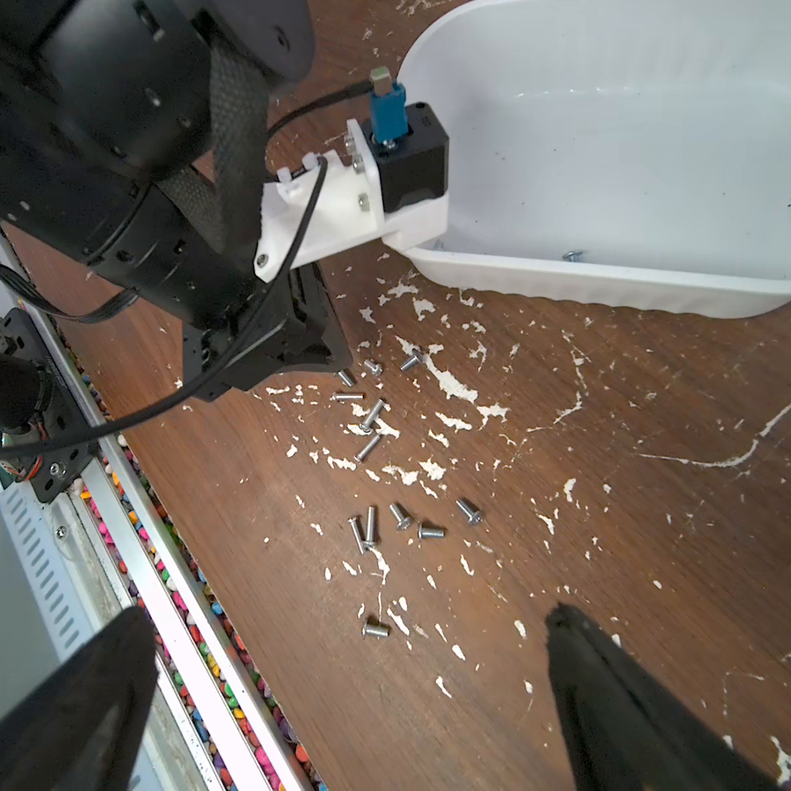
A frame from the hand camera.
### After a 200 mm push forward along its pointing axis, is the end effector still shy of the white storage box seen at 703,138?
Yes

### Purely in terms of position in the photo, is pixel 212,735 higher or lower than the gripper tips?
Lower.

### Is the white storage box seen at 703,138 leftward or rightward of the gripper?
Right.

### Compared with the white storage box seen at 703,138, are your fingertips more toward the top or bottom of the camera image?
Bottom.

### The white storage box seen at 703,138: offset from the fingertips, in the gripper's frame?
213 mm to the right, 90 mm up, 240 mm forward.

